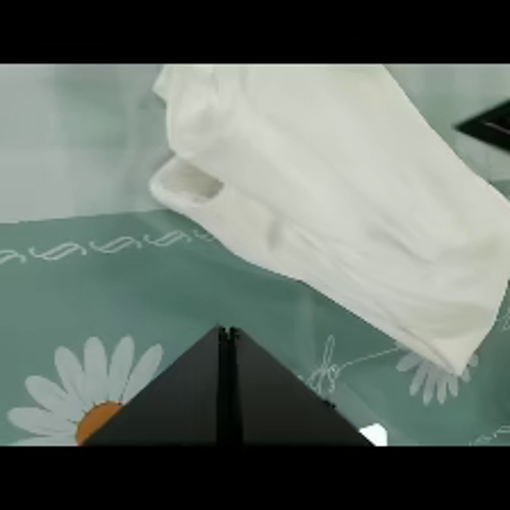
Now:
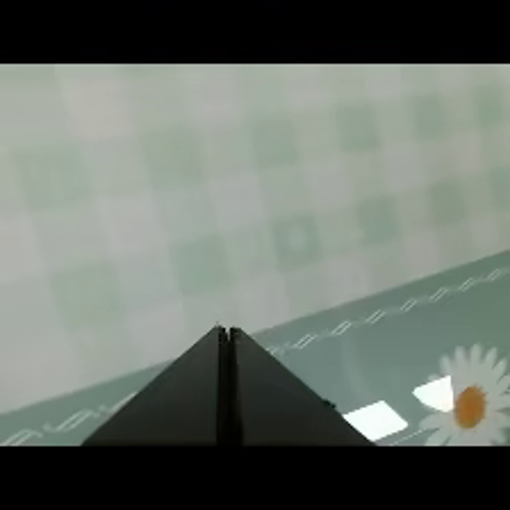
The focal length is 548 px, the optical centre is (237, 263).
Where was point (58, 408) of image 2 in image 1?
[48, 221]
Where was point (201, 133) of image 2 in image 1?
out of view
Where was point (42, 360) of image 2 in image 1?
[37, 165]
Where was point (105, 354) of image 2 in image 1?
[103, 176]
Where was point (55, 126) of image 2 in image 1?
out of view
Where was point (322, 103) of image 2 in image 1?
out of view
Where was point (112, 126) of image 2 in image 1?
out of view
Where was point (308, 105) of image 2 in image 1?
out of view
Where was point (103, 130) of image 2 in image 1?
out of view
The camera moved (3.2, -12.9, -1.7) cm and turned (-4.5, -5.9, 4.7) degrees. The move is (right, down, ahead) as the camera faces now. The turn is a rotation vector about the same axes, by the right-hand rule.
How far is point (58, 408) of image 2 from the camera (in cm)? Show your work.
In image 1: (48, 221)
Lens distortion: small
Without the rotation = (48, 221) rotated by (4.5, 5.9, -4.7) degrees = (103, 192)
Shift in y = 192 - 408 = -216 px
Pixels from centre = 192 - 263 = -71 px
Depth = (focal length * move down - pixels from centre * move ahead) / shift = (548 * (-12.9) - (-71) * (-1.7)) / (-216) = (-7069.2 - 120.7) / (-216) = -7189.9 / (-216) = 33.3 cm
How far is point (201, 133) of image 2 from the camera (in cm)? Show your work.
In image 1: out of view, so can't triangulate
Depth by eye ≈ 36.4 cm
